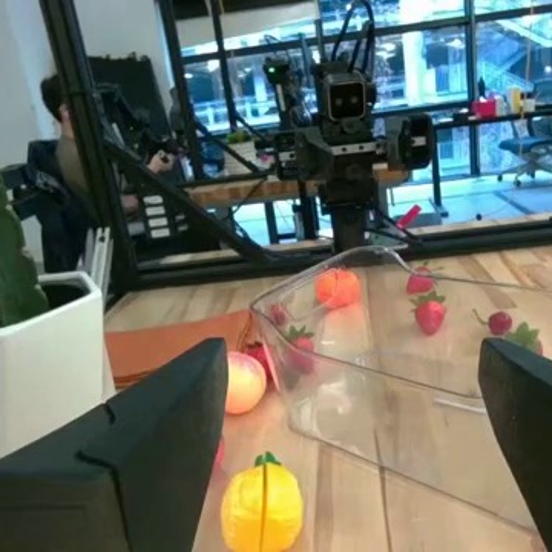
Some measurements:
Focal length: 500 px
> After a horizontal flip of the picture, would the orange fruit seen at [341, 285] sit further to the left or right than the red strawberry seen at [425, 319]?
right
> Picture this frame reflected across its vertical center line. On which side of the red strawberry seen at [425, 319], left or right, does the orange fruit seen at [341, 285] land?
right
